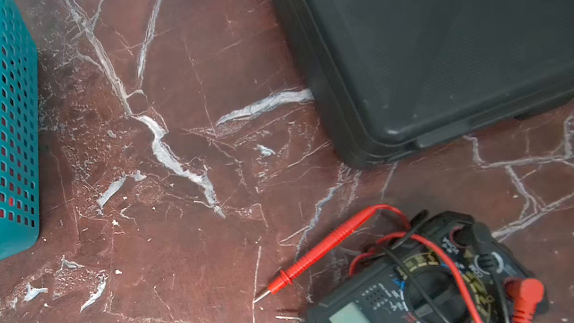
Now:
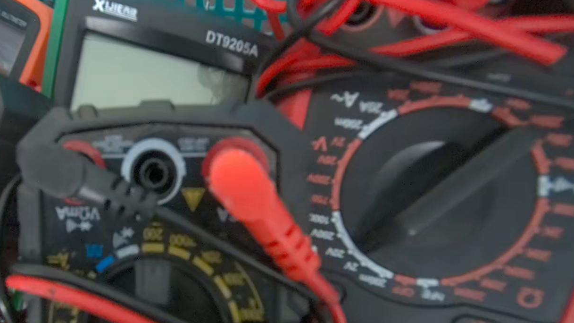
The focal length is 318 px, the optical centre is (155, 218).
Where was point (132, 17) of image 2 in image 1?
out of view
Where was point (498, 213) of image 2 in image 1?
out of view
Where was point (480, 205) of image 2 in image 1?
out of view
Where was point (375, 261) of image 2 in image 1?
out of view
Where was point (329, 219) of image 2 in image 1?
out of view
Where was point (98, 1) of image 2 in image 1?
out of view
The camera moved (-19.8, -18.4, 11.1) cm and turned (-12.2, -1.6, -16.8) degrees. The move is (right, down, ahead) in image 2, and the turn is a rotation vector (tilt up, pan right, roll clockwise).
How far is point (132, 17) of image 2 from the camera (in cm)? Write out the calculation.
Same point in image 1: out of view, so can't triangulate
Depth ≈ 11.1 cm
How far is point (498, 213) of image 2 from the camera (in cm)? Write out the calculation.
Same point in image 1: out of view, so can't triangulate
Depth ≈ 8.2 cm
